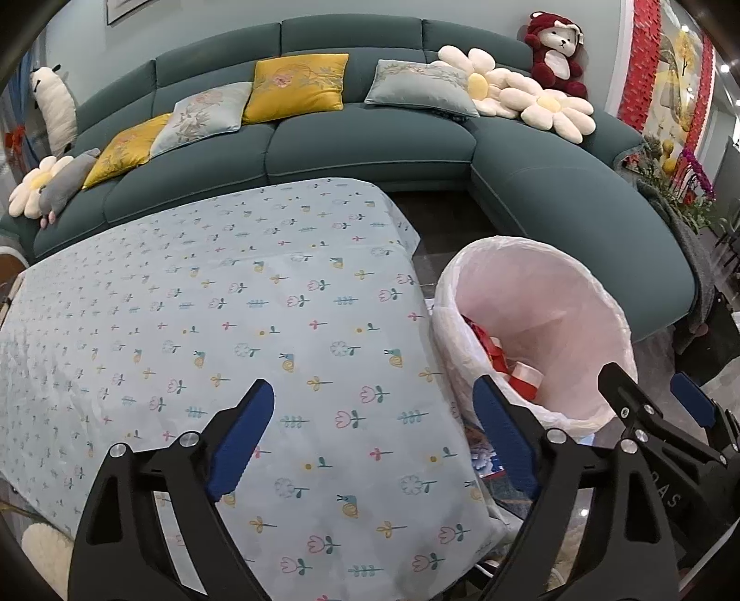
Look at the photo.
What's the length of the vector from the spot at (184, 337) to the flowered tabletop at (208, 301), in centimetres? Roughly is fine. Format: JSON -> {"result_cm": 5}
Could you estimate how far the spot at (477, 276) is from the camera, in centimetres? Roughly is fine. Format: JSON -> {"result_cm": 35}
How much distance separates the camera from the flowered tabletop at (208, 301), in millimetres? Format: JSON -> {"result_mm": 296}
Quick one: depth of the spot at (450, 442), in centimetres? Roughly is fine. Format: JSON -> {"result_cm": 20}
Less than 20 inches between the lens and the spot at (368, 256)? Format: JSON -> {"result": true}
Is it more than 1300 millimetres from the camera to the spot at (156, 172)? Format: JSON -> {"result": false}
